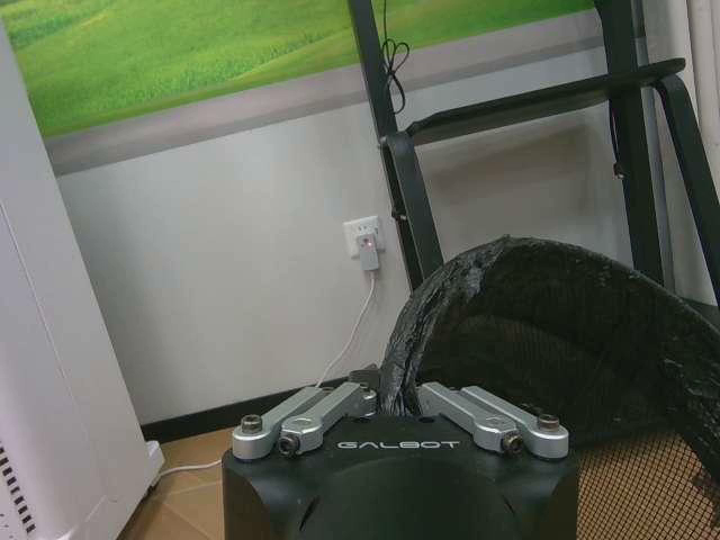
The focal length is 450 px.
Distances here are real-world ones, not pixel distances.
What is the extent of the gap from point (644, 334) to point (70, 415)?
0.734 metres

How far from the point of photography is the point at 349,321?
1078 mm

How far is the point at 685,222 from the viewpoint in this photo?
0.962 metres

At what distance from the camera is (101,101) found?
0.964m

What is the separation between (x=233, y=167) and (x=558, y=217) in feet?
2.536

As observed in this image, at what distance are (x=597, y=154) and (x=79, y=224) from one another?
1.213 metres

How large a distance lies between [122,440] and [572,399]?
0.764 metres

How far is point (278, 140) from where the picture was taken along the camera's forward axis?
99.7 cm

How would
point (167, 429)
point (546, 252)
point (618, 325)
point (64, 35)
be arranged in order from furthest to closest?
point (167, 429)
point (64, 35)
point (618, 325)
point (546, 252)

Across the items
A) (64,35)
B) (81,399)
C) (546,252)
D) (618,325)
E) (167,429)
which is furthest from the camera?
(167,429)

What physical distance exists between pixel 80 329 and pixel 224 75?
0.604 meters

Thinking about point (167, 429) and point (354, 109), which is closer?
point (354, 109)

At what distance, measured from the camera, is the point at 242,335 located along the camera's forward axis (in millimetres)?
1073

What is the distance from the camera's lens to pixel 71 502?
2.020 feet

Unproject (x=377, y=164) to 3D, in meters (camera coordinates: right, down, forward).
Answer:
(0.039, -0.261, 1.018)

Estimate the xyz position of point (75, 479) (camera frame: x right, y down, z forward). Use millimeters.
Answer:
(-408, 289, 633)

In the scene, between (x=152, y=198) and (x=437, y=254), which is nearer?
(x=437, y=254)

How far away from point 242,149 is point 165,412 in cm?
66.9

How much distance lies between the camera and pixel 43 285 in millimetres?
660

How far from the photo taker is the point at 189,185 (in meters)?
1.005

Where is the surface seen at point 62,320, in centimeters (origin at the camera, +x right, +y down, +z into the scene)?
(-46.1, 6.5, 68.3)

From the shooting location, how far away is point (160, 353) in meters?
1.071
